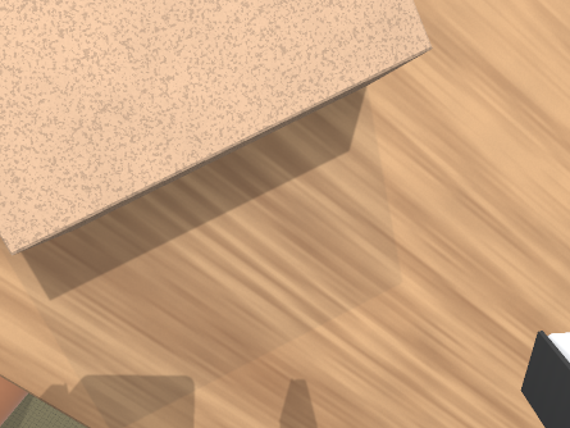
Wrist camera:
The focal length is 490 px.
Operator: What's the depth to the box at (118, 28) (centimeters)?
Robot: That's 13.9 cm.
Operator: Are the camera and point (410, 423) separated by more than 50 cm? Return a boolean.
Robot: False
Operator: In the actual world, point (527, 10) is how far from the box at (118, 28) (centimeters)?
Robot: Looks like 18.3 cm.
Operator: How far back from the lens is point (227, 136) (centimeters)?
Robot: I'd estimate 14.6 cm.
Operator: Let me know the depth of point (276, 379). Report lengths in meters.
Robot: Roughly 0.224 m from the viewpoint.
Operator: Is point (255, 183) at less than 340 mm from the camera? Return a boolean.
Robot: True
